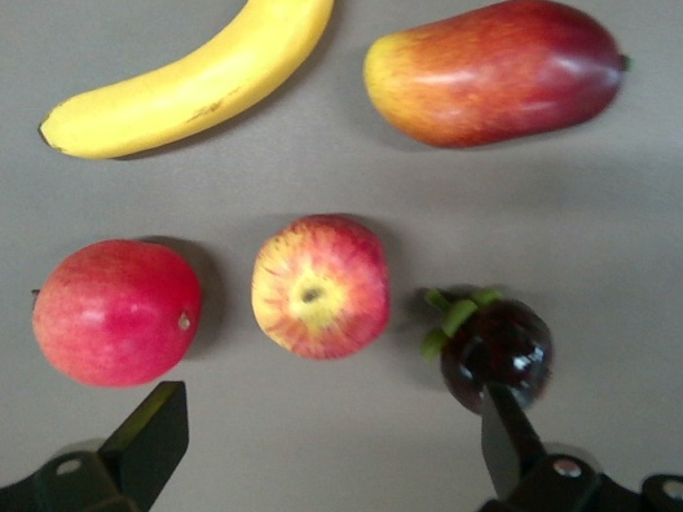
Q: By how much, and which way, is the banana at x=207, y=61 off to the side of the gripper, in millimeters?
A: left 67 mm
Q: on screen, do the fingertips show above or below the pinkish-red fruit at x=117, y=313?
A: below
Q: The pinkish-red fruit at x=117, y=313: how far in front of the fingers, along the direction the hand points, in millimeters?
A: 67 mm
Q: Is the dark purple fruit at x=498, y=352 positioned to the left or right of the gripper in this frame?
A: right
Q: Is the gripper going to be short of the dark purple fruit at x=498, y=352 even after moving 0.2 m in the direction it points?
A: no
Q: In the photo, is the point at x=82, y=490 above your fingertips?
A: no
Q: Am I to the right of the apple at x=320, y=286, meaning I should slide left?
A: yes
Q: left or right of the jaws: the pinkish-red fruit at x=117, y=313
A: left
